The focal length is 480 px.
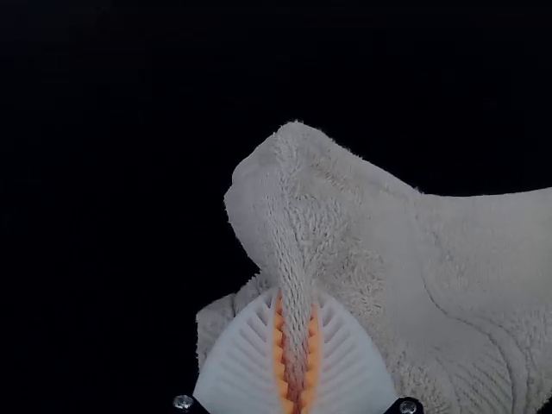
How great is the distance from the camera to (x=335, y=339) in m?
0.11

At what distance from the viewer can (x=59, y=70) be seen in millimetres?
333

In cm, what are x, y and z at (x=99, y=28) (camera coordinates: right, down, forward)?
(-18.7, -17.4, 37.0)

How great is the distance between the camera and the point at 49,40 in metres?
0.37

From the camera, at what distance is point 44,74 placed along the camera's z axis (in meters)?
0.33

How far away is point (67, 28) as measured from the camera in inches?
14.81

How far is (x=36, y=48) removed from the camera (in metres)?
0.36

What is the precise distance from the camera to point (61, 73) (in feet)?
1.08

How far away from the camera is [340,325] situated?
113 mm

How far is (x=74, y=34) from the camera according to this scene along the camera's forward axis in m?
0.37
